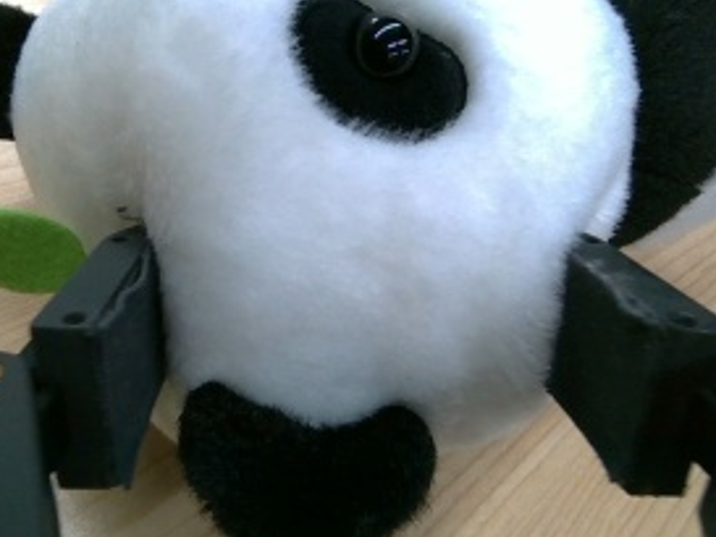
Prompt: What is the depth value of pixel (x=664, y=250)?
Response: Roughly 0.243 m

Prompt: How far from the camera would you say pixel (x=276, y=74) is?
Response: Roughly 0.084 m

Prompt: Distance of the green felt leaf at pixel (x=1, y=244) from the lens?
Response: Roughly 0.108 m

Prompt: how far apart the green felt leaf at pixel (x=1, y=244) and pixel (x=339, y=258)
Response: Roughly 0.077 m

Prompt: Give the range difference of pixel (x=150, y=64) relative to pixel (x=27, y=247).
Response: Roughly -0.032 m

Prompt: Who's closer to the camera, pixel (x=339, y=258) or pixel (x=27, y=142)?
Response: Pixel (x=339, y=258)

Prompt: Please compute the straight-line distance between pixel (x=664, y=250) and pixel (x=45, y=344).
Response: Roughly 0.240 m

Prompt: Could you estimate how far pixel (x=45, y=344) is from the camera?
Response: Roughly 0.064 m

